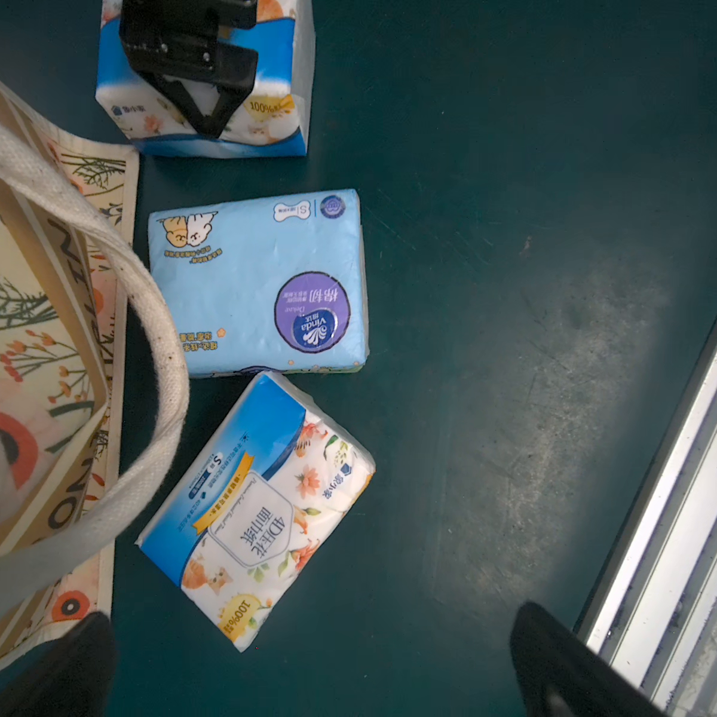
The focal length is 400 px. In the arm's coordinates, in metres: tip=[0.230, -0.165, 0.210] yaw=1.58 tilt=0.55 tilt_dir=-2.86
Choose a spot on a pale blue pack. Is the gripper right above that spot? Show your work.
Pale blue pack: at (258, 264)
Going straight down, the gripper lands at: (347, 488)
Gap right in the picture ≈ -0.054 m
Gap up in the picture ≈ 0.125 m
Picture right, in the arm's axes = (cos(yaw), sin(yaw)) = (cos(1.58), sin(1.58)) = (-0.009, 1.000)
Picture up, in the arm's axes = (-sin(yaw), cos(yaw)) = (-1.000, -0.009)
Move = gap right × picture right + gap up × picture up = -0.054 × (-0.009, 1.000) + 0.125 × (-1.000, -0.009) = (-0.125, -0.055) m
Goal = tip + move = (0.230, -0.165) + (-0.125, -0.055) = (0.105, -0.220) m
Distance to move = √((-0.125)² + (-0.055)²) = 0.137 m
Lined up (within 0.02 m)? 0.137 ≥ 0.02, so no
